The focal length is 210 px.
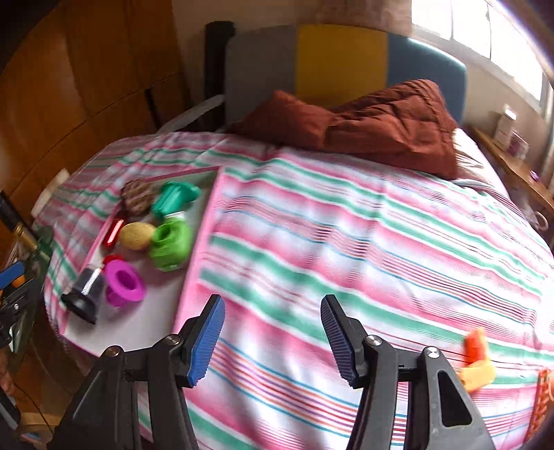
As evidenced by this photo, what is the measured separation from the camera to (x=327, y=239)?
251 mm

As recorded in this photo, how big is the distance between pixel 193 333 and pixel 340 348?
6.4cm

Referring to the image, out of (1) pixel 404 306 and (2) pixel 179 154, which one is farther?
(2) pixel 179 154

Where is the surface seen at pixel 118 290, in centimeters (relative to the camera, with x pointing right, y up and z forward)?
(-16.3, -5.2, 17.8)

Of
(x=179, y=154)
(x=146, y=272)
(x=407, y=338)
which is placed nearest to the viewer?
(x=407, y=338)

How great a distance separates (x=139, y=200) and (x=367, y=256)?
337mm

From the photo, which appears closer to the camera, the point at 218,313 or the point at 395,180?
the point at 218,313

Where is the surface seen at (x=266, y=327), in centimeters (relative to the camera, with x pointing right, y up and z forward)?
(-0.5, -8.2, 19.1)

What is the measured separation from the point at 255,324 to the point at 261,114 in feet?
1.229

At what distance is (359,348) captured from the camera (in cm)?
7.1

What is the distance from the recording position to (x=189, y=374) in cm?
6.2

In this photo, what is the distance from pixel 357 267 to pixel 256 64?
998mm

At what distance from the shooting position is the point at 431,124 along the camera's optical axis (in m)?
0.324

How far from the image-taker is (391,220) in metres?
0.270

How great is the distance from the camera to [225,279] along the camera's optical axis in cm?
22.4

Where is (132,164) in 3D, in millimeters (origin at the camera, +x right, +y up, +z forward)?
(-360, 198, 439)

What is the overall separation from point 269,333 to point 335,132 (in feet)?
1.175

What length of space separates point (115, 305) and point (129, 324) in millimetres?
27

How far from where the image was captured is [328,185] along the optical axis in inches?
12.59

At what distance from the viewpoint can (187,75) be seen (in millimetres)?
1062

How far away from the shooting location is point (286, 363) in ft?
0.550

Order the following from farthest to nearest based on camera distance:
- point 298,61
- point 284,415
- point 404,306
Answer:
point 298,61 > point 404,306 > point 284,415

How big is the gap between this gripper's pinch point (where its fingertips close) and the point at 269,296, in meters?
0.084

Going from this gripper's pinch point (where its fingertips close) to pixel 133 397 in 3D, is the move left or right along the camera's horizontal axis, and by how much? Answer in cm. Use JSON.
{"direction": "left", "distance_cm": 5.4}

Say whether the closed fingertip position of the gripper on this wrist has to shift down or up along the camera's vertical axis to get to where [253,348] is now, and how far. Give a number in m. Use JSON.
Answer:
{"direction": "down", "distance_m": 0.062}

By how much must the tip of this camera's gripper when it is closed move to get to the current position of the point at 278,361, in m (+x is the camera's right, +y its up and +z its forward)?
(0.004, -0.071, 0.040)

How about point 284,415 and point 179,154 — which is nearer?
point 284,415
